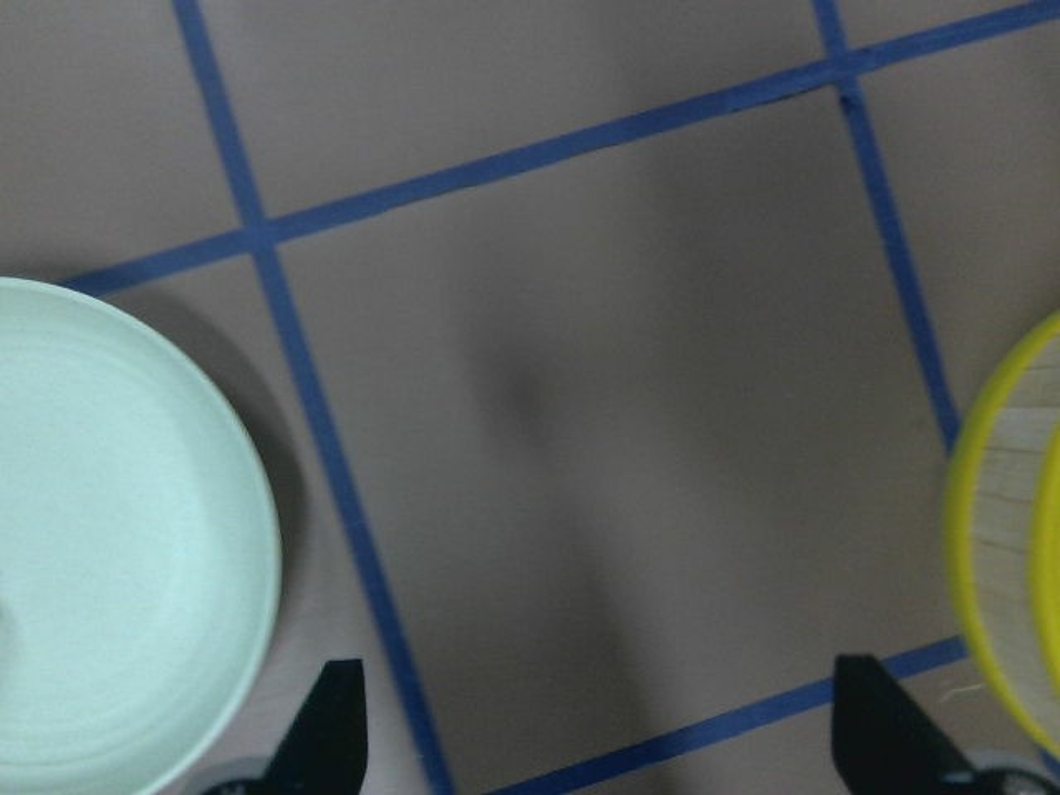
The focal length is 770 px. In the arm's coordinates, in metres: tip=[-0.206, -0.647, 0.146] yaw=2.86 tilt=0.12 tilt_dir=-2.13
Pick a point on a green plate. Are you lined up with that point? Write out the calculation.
Green plate: pixel (141, 539)
Going straight down, the gripper lands at: (554, 549)
Offset right in the image ≈ -0.160 m
Offset up in the image ≈ 0.008 m
Image right, in the arm's axes = (cos(yaw), sin(yaw)) = (cos(2.86), sin(2.86)) = (-0.961, 0.278)
Image up, in the arm's axes = (-sin(yaw), cos(yaw)) = (-0.278, -0.961)
Move = offset right × image right + offset up × image up = -0.160 × (-0.961, 0.278) + 0.008 × (-0.278, -0.961) = (0.152, -0.052) m
New position = tip + move = (-0.206, -0.647) + (0.152, -0.052) = (-0.054, -0.699) m
Length of the move = √(0.152² + (-0.052)²) = 0.161 m
Lined up (within 0.02 m)? 0.161 ≥ 0.02, so no
